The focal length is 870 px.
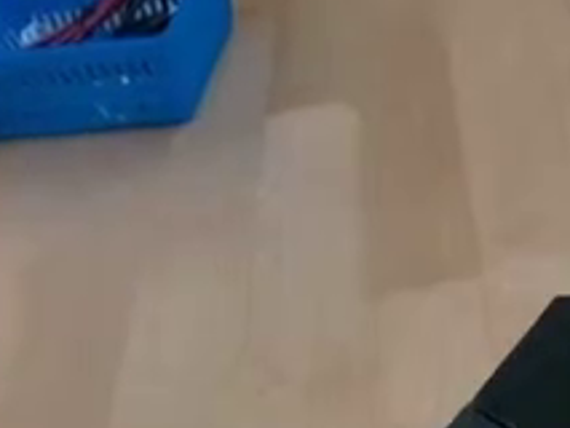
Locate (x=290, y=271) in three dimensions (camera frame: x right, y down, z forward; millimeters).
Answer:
(4, 23, 362)

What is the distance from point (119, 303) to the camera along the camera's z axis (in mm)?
378

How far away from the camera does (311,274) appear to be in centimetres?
35.7

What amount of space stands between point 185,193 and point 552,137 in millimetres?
170

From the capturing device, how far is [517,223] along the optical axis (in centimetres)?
34.2

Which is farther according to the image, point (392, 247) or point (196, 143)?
point (196, 143)

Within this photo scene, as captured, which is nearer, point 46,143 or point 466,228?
point 466,228

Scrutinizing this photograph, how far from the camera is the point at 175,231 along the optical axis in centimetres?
40.1

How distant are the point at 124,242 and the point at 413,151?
0.133 metres

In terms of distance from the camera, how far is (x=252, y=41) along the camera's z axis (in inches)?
19.73

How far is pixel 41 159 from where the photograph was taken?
1.545 feet

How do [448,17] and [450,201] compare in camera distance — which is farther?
[448,17]

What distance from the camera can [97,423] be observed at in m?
0.335

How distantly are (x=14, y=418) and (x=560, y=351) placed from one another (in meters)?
0.301

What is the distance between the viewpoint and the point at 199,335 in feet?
1.153

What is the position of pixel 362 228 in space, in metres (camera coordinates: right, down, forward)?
(0.033, 0.006, 0.367)

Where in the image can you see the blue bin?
[70,44]

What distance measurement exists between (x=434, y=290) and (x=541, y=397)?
0.858 ft
